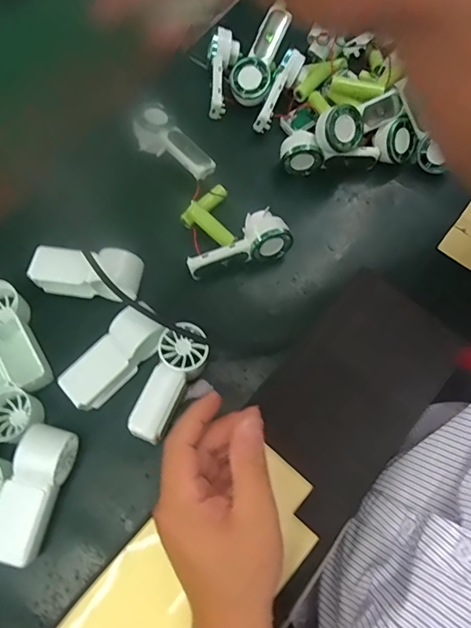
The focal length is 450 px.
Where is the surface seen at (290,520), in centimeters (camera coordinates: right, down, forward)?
(4.0, 15.3, 32.8)

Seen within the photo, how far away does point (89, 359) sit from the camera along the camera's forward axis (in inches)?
13.79

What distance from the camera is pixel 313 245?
0.423 meters

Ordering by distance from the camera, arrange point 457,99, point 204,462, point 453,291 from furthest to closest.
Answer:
point 453,291 > point 204,462 > point 457,99

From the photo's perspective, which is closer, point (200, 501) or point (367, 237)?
point (200, 501)

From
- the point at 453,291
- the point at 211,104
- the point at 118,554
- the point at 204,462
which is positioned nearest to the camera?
the point at 204,462

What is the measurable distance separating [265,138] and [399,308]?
217mm

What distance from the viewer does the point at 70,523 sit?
329 mm

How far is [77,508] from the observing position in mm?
333

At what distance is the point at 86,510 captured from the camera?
333 mm

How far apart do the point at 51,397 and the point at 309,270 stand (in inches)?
9.84

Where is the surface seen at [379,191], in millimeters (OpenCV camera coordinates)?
(140, -119, 442)

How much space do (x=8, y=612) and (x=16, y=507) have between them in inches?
2.93

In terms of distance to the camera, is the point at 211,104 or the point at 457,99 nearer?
the point at 457,99

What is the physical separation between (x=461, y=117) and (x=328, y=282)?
17.5 centimetres

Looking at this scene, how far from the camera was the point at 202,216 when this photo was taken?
405 millimetres

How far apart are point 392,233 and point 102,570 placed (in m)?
0.374

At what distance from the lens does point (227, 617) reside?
248 mm

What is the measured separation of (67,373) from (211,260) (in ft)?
0.493

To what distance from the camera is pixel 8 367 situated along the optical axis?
36.0cm

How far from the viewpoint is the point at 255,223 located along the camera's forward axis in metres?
0.388

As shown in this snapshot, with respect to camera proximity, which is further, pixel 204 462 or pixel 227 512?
pixel 204 462

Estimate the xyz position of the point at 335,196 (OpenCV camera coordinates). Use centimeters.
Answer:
(9.7, -11.4, 43.9)
